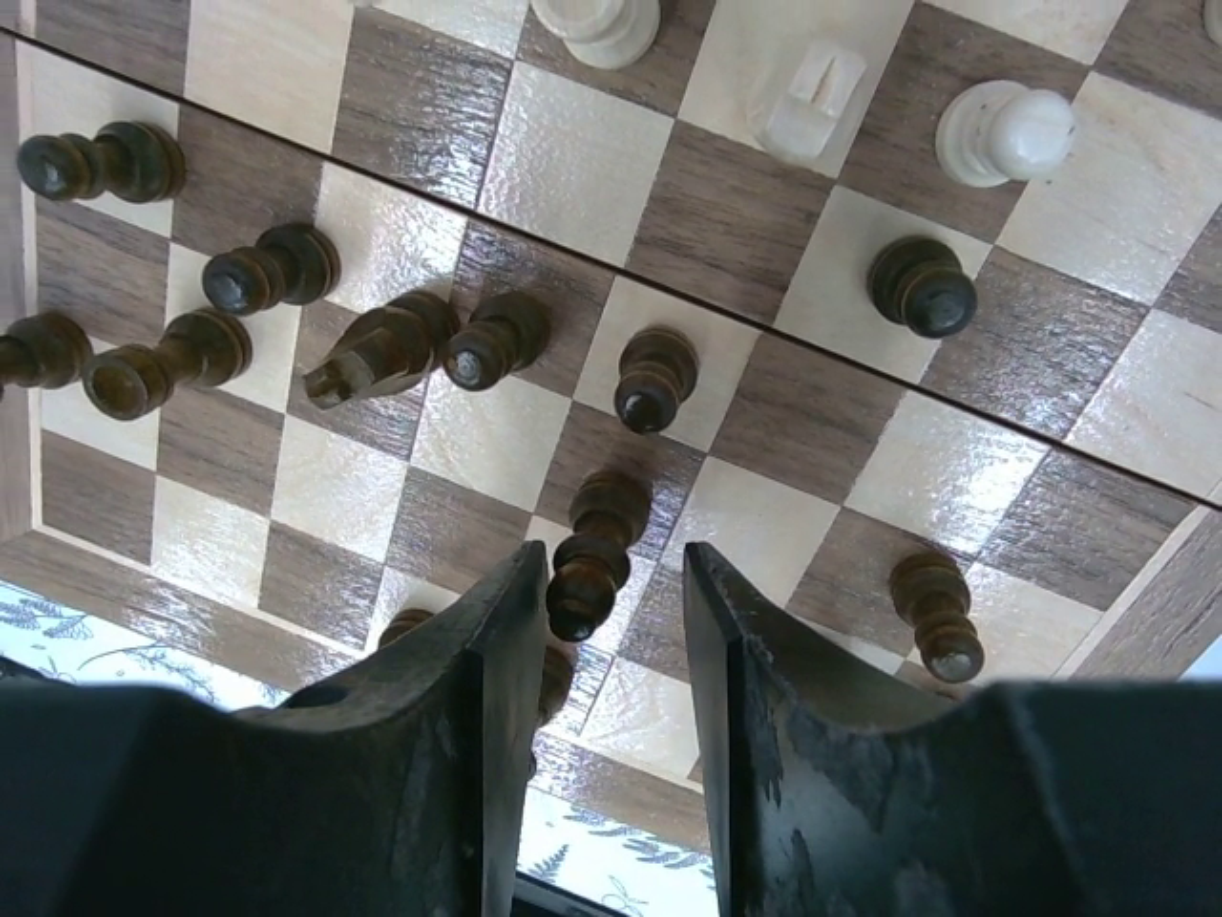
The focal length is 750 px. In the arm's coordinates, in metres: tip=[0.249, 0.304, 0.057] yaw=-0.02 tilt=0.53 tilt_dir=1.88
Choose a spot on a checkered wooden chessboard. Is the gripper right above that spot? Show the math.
Checkered wooden chessboard: pixel (468, 163)
Spot straight below the gripper: (609, 563)
Error right in the image ≈ -0.029 m
Error up in the image ≈ 0.074 m
Image right, in the arm's axes = (cos(yaw), sin(yaw)) = (cos(-0.02), sin(-0.02)) = (1.000, -0.020)
Image up, in the arm's axes = (-sin(yaw), cos(yaw)) = (0.020, 1.000)
Move = error right · image right + error up · image up = -0.029 · (1.000, -0.020) + 0.074 · (0.020, 1.000) = (-0.028, 0.075) m
Target = tip + move = (0.249, 0.304) + (-0.028, 0.075) = (0.221, 0.379) m
Distance to move = √((-0.028)² + 0.075²) = 0.080 m
Lined up (within 0.02 m)? 0.080 ≥ 0.02, so no
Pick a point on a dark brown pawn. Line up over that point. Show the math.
Dark brown pawn: pixel (201, 352)
Spot straight below the gripper: (609, 563)
Error right in the image ≈ -0.086 m
Error up in the image ≈ 0.039 m
Image right, in the arm's axes = (cos(yaw), sin(yaw)) = (cos(-0.02), sin(-0.02)) = (1.000, -0.020)
Image up, in the arm's axes = (-sin(yaw), cos(yaw)) = (0.020, 1.000)
Move = error right · image right + error up · image up = -0.086 · (1.000, -0.020) + 0.039 · (0.020, 1.000) = (-0.085, 0.041) m
Target = tip + move = (0.249, 0.304) + (-0.085, 0.041) = (0.164, 0.345) m
Distance to move = √((-0.085)² + 0.041²) = 0.094 m
Lined up to begin with (within 0.02 m)? 0.094 ≥ 0.02, so no
